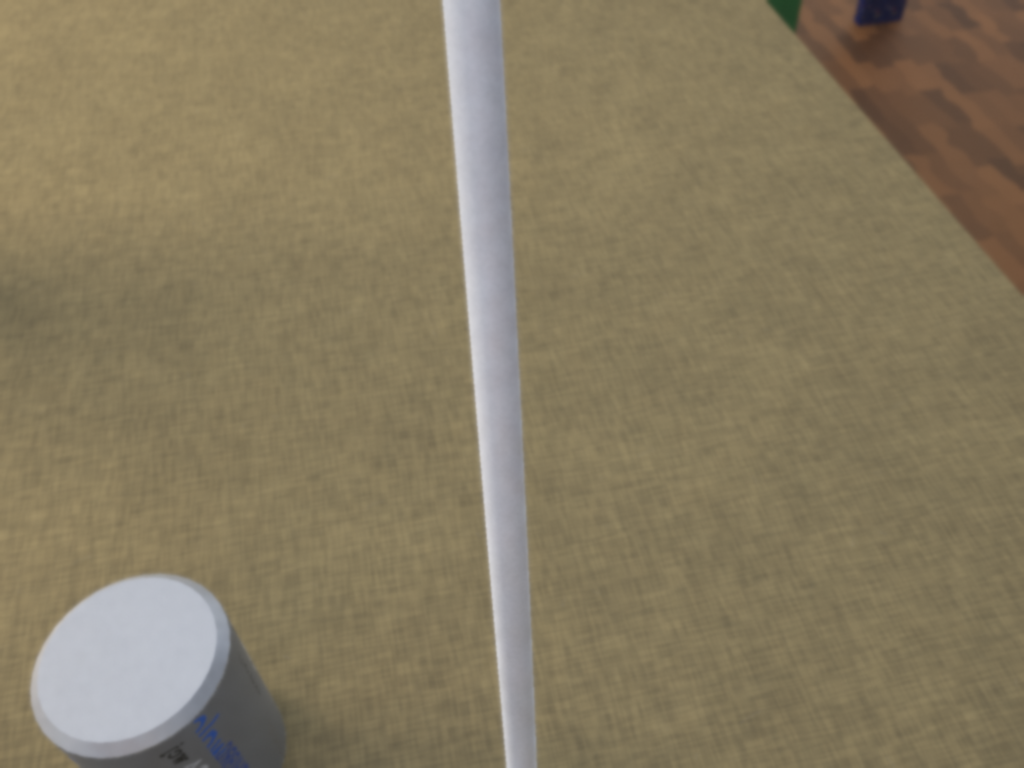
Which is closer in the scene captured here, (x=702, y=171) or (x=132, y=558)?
(x=132, y=558)

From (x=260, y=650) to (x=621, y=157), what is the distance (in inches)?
18.73

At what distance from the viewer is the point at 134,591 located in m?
0.361

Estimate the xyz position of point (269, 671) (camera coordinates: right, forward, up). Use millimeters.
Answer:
(-121, 453, -144)

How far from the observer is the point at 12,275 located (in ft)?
2.170

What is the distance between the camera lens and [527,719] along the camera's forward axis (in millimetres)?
196

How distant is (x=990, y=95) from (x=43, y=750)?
8.918ft

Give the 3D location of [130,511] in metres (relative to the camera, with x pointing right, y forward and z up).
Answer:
(-0.219, 0.520, -0.073)

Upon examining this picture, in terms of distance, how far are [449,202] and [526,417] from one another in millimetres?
226

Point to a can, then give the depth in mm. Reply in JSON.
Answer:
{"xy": [154, 682], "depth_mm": 336}

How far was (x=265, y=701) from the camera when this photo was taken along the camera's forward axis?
39.5 centimetres

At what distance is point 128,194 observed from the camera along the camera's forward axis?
0.724 meters

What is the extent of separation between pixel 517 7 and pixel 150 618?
2.458 feet

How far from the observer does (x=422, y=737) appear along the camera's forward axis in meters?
0.429

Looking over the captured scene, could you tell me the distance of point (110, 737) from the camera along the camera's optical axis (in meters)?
0.323

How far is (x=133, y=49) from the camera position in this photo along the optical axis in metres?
0.881

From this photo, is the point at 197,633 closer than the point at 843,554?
Yes

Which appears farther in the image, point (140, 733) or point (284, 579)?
point (284, 579)
